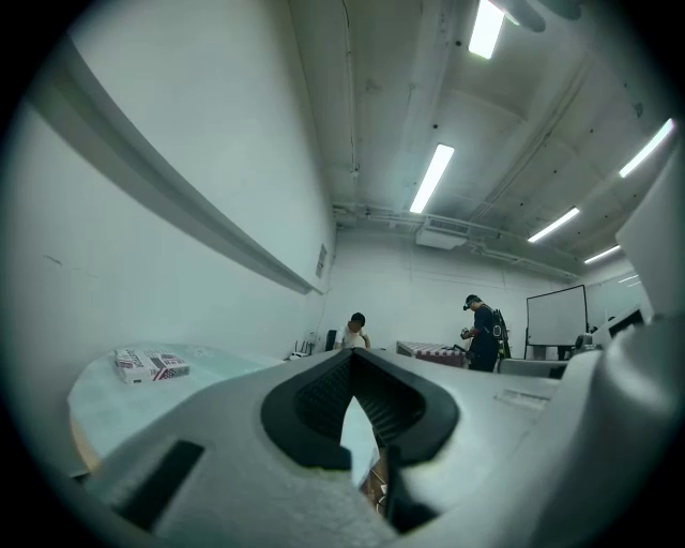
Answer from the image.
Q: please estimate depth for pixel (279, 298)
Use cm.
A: 179.5
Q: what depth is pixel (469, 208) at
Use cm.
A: 258.7
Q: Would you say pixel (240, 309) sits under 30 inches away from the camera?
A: No
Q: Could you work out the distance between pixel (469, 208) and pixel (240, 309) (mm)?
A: 3887
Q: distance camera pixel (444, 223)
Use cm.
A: 275.6
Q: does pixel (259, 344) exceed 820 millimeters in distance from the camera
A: Yes
